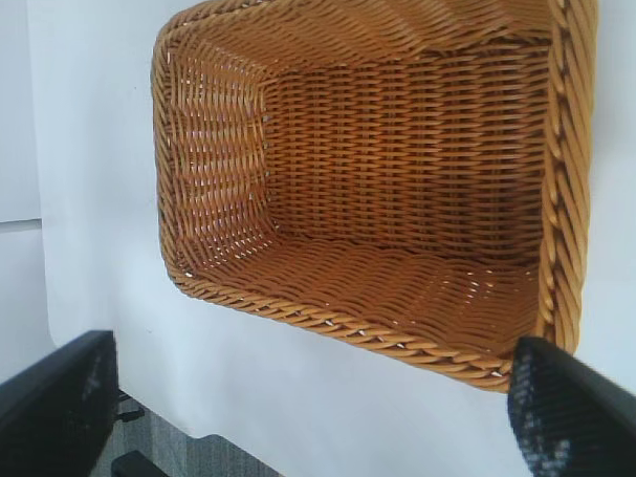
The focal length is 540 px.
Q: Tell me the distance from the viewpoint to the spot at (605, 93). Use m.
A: 0.266
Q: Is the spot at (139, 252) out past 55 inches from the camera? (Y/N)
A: N
